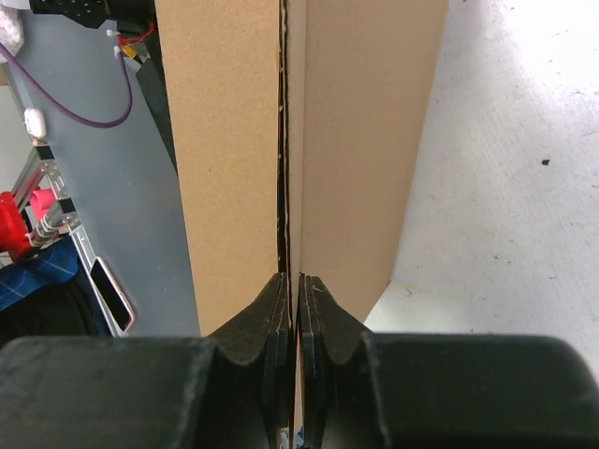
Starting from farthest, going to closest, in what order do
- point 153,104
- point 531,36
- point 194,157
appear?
point 153,104 > point 531,36 > point 194,157

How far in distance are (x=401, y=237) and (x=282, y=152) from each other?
0.229 metres

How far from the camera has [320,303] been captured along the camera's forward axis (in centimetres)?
10.8

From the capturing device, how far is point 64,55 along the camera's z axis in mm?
642

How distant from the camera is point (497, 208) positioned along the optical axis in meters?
0.282

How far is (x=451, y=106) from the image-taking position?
0.932ft

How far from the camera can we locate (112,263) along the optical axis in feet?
2.376

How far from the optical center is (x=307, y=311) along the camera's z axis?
10.1 centimetres

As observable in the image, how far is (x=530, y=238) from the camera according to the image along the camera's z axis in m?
0.273

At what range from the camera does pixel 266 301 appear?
10.9 cm

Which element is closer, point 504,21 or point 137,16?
point 504,21

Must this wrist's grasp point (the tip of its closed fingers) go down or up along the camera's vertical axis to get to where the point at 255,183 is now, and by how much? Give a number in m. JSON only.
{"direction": "up", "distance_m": 0.034}

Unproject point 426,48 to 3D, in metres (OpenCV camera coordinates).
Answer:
(0.090, -0.122, 0.255)

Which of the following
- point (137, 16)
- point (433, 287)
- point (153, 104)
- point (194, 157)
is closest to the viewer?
point (194, 157)

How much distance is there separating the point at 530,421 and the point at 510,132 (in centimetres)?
28.5

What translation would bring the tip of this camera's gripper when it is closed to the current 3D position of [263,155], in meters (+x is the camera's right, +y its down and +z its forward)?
(-0.010, -0.044, -0.010)

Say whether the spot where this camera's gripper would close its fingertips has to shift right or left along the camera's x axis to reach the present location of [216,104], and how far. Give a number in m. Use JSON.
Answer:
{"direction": "left", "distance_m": 0.028}

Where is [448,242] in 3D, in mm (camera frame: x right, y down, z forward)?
(128, 17, 311)

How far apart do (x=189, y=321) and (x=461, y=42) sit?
20.95 inches

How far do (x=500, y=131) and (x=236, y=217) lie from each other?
0.216 meters

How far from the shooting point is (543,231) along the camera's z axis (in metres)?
0.266

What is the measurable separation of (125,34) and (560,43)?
472 mm

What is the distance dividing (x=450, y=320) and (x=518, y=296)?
0.061 meters

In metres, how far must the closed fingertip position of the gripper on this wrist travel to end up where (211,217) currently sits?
0.046

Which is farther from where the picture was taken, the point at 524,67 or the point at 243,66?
the point at 524,67

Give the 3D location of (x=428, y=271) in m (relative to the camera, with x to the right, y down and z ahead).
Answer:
(0.117, 0.043, 0.329)

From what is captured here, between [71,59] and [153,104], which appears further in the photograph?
[71,59]
